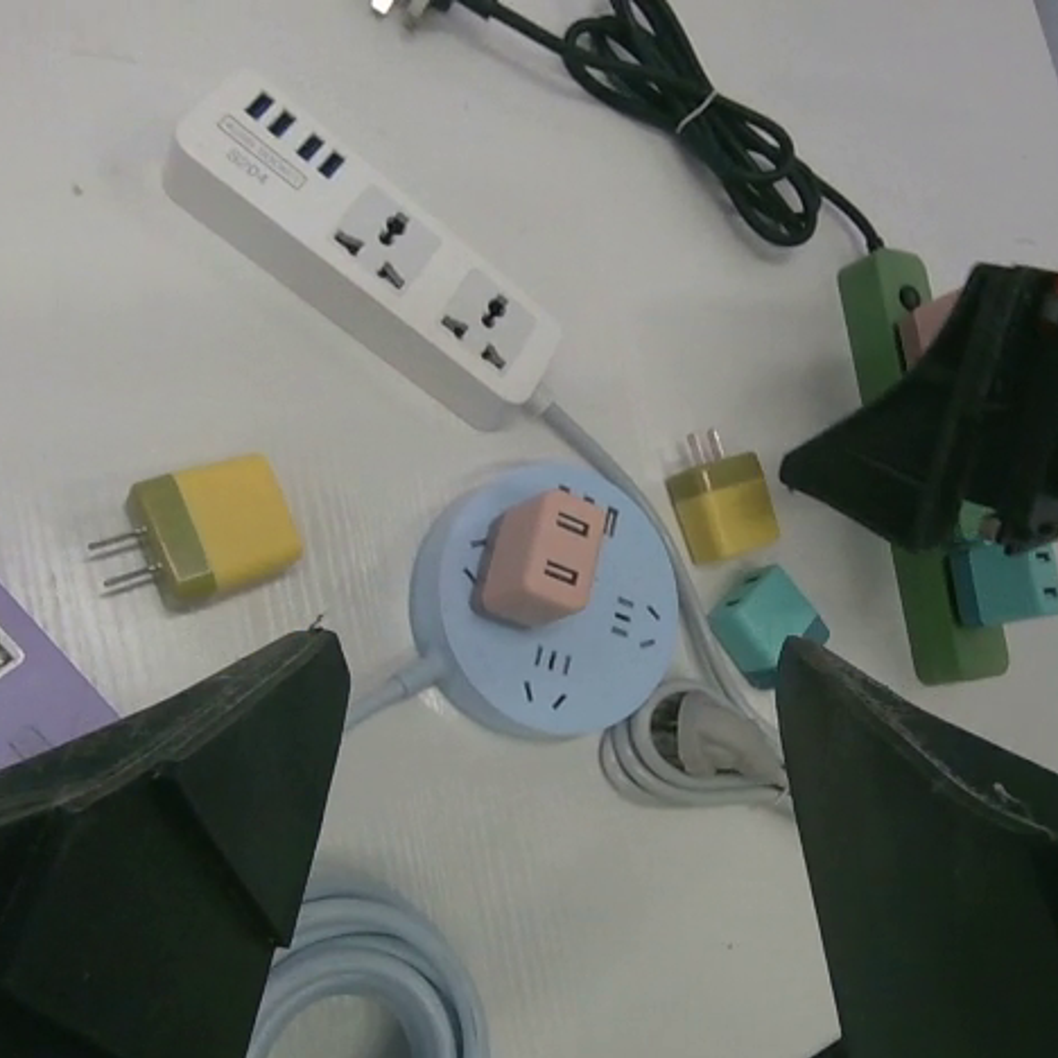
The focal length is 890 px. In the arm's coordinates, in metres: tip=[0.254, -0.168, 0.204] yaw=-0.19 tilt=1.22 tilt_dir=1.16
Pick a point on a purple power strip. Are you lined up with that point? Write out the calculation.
Purple power strip: at (37, 706)
Spot straight below the gripper: (291, 716)
Offset right in the picture ≈ -0.078 m
Offset up in the picture ≈ -0.003 m
Picture right, in the arm's axes = (cos(yaw), sin(yaw)) = (cos(-0.19), sin(-0.19)) = (0.982, -0.189)
Picture up, in the arm's axes = (-sin(yaw), cos(yaw)) = (0.189, 0.982)
Move = offset right · picture right + offset up · picture up = -0.078 · (0.982, -0.189) + (-0.003) · (0.189, 0.982) = (-0.077, 0.012) m
New position = tip + move = (0.254, -0.168) + (-0.077, 0.012) = (0.177, -0.156) m
Distance to move = √((-0.077)² + 0.012²) = 0.078 m
Lined up (within 0.02 m)? 0.078 ≥ 0.02, so no
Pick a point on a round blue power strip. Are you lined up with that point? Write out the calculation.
Round blue power strip: at (564, 679)
Spot straight below the gripper: (291, 716)
Offset right in the picture ≈ 0.093 m
Offset up in the picture ≈ 0.018 m
Picture right, in the arm's axes = (cos(yaw), sin(yaw)) = (cos(-0.19), sin(-0.19)) = (0.982, -0.189)
Picture up, in the arm's axes = (-sin(yaw), cos(yaw)) = (0.189, 0.982)
Move = offset right · picture right + offset up · picture up = 0.093 · (0.982, -0.189) + 0.018 · (0.189, 0.982) = (0.095, 0.000) m
New position = tip + move = (0.254, -0.168) + (0.095, 0.000) = (0.349, -0.168) m
Distance to move = √(0.095² + 0.000²) = 0.095 m
Lined up (within 0.02 m)? 0.095 ≥ 0.02, so no
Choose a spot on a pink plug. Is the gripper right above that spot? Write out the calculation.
Pink plug: at (539, 570)
Spot straight below the gripper: (291, 716)
Offset right in the picture ≈ 0.057 m
Offset up in the picture ≈ 0.046 m
Picture right, in the arm's axes = (cos(yaw), sin(yaw)) = (cos(-0.19), sin(-0.19)) = (0.982, -0.189)
Picture up, in the arm's axes = (-sin(yaw), cos(yaw)) = (0.189, 0.982)
Move = offset right · picture right + offset up · picture up = 0.057 · (0.982, -0.189) + 0.046 · (0.189, 0.982) = (0.065, 0.034) m
New position = tip + move = (0.254, -0.168) + (0.065, 0.034) = (0.319, -0.134) m
Distance to move = √(0.065² + 0.034²) = 0.073 m
Lined up (within 0.02 m)? 0.073 ≥ 0.02, so no
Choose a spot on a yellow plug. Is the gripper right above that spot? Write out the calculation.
Yellow plug: at (218, 532)
Spot straight below the gripper: (291, 716)
Offset right in the picture ≈ -0.035 m
Offset up in the picture ≈ 0.055 m
Picture right, in the arm's axes = (cos(yaw), sin(yaw)) = (cos(-0.19), sin(-0.19)) = (0.982, -0.189)
Picture up, in the arm's axes = (-sin(yaw), cos(yaw)) = (0.189, 0.982)
Move = offset right · picture right + offset up · picture up = -0.035 · (0.982, -0.189) + 0.055 · (0.189, 0.982) = (-0.024, 0.061) m
New position = tip + move = (0.254, -0.168) + (-0.024, 0.061) = (0.230, -0.107) m
Distance to move = √((-0.024)² + 0.061²) = 0.066 m
Lined up (within 0.02 m)? 0.066 ≥ 0.02, so no
